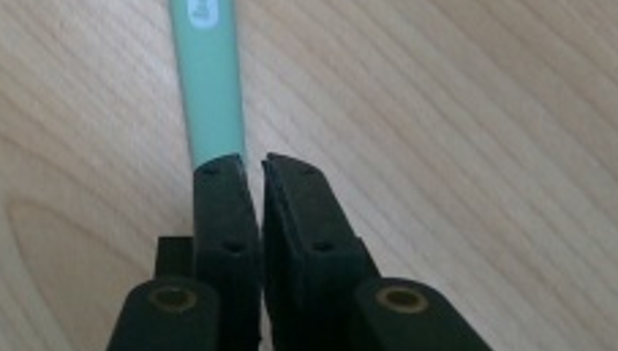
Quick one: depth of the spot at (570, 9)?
6.3 in
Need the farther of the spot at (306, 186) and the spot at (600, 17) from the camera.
the spot at (600, 17)
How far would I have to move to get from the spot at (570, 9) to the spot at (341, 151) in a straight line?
2.7 in
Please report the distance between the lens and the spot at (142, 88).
5.4 in
